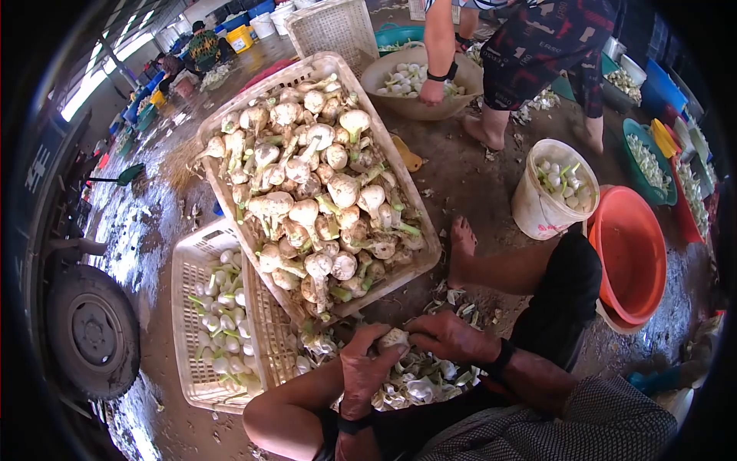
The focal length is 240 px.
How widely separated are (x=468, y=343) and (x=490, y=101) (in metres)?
0.74

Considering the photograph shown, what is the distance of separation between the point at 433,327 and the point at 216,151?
1.665 feet

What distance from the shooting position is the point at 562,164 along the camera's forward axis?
1.942ft

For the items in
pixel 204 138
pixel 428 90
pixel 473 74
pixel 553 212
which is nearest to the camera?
pixel 204 138

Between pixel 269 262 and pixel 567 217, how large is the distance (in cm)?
74.7

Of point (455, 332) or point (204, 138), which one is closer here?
point (455, 332)

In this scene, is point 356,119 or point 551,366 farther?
point 356,119

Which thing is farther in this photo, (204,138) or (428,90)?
(428,90)

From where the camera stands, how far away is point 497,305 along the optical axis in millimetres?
656

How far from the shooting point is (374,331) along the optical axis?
35.0 centimetres

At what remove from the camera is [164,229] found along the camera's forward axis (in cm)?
103.8

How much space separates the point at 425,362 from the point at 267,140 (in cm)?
67.2

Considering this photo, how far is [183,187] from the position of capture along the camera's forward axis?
3.654ft

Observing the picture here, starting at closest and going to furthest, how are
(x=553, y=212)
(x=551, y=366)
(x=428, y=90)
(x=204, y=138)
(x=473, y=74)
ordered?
(x=551, y=366), (x=204, y=138), (x=553, y=212), (x=428, y=90), (x=473, y=74)

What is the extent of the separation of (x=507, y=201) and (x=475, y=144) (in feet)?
0.95

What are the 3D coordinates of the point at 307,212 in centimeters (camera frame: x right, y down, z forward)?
(-11.9, -4.5, 39.9)

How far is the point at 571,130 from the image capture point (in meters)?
0.85

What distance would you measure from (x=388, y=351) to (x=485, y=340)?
151mm

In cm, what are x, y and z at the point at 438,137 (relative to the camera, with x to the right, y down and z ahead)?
(27.1, -43.2, 91.6)

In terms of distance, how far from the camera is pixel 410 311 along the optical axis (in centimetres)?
69.5

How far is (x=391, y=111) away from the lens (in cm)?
90.0

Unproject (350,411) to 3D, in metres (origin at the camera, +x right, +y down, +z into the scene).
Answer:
(-0.037, 0.255, 0.278)

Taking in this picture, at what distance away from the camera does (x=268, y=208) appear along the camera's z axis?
37.1cm
